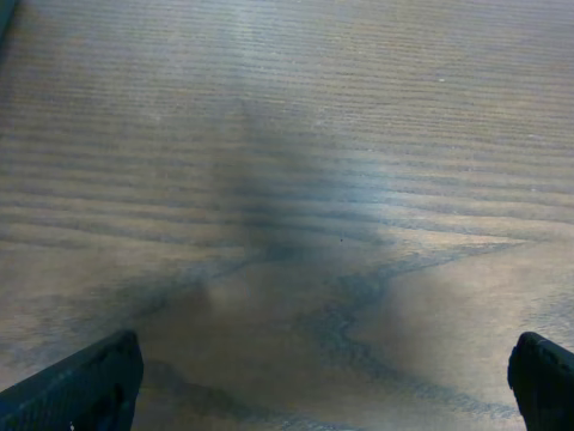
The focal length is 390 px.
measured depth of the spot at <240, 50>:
8.0 in
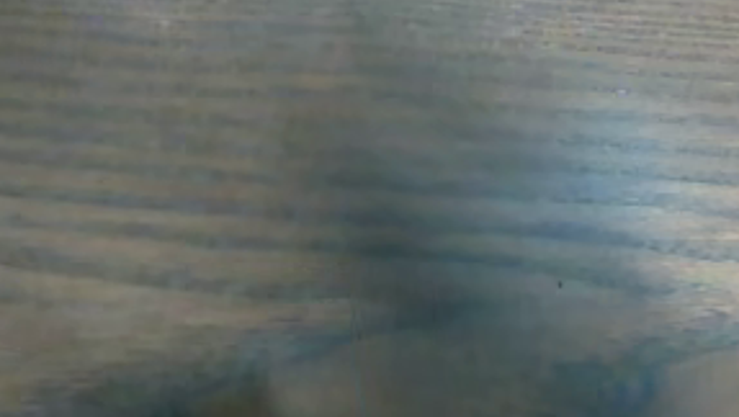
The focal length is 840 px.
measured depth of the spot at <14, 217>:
6.9 in
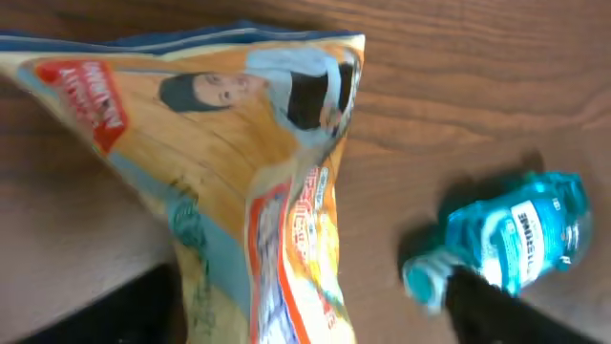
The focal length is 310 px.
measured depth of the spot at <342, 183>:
7.2 in
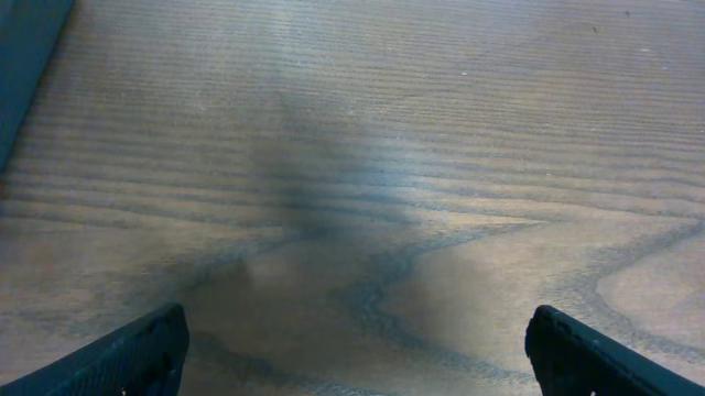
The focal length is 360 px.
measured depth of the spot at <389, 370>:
5.9 in
